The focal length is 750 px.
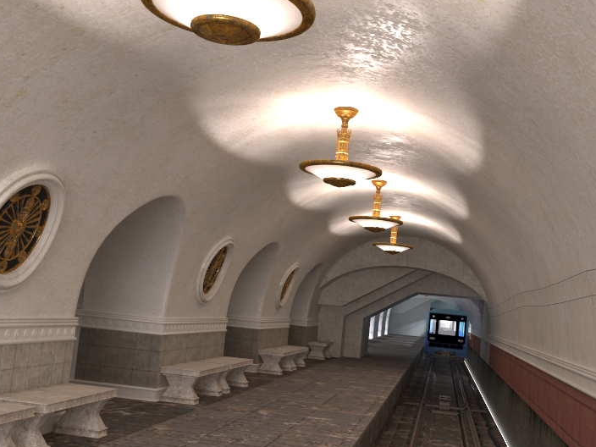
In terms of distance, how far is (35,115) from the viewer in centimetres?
635

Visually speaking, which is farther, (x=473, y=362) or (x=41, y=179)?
(x=473, y=362)

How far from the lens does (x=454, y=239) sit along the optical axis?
1893cm

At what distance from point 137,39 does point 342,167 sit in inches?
123

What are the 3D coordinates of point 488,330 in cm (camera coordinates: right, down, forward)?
(625, 351, 2428)

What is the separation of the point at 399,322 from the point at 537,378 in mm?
49083

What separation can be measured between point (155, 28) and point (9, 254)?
2.52 meters

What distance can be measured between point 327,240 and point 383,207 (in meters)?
2.60

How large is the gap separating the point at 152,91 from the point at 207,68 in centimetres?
56

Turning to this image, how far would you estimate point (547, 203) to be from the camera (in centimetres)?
762

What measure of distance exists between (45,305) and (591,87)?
227 inches

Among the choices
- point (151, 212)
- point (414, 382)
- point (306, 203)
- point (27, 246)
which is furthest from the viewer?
point (414, 382)

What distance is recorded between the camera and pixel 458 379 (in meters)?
31.5

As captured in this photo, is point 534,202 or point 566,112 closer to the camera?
point 566,112

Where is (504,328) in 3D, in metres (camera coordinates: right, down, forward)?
(4.96, 2.52, 17.74)

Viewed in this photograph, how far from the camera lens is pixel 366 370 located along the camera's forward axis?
801 inches

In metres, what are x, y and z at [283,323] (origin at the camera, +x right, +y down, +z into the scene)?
(-0.38, 2.60, 19.42)

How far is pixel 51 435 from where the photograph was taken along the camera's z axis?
26.1ft

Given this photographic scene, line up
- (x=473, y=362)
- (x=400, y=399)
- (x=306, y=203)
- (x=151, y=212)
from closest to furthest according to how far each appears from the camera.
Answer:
(x=151, y=212) → (x=306, y=203) → (x=400, y=399) → (x=473, y=362)

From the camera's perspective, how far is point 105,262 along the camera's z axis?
1136cm

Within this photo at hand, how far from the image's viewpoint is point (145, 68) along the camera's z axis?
6.81m

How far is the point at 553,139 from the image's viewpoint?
5987mm

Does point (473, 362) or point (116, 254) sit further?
point (473, 362)
